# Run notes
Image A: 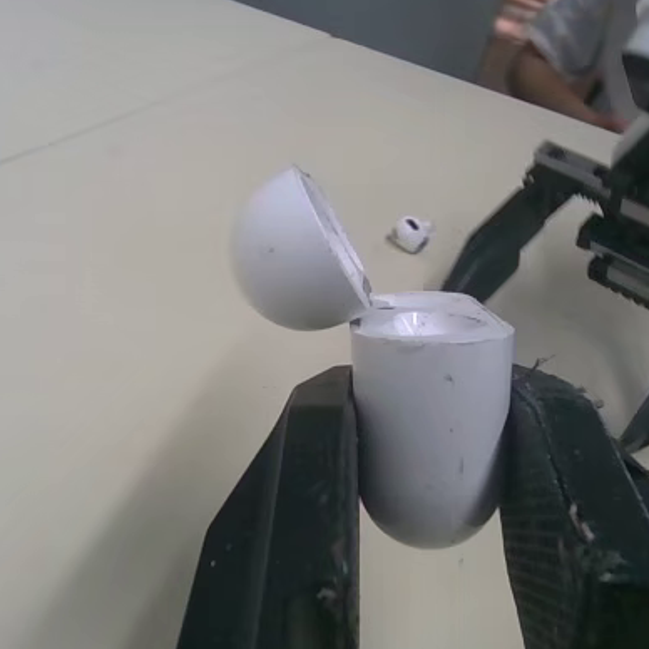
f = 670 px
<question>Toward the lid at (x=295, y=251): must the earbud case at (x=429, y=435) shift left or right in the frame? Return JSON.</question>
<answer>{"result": "left"}</answer>
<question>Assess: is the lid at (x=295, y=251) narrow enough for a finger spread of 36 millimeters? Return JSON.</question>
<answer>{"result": true}</answer>
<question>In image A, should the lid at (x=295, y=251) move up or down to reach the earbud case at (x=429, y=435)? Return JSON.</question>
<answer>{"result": "down"}</answer>
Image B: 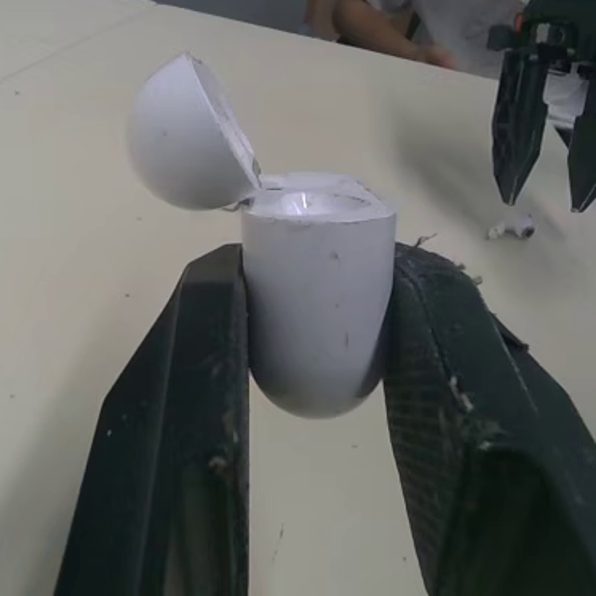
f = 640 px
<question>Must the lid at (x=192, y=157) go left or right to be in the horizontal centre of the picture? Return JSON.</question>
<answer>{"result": "right"}</answer>
